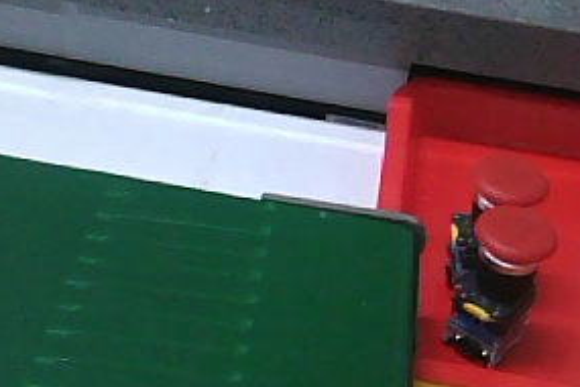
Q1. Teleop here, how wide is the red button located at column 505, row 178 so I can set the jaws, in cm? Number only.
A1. 3.5

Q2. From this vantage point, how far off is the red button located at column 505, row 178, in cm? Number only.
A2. 49.4

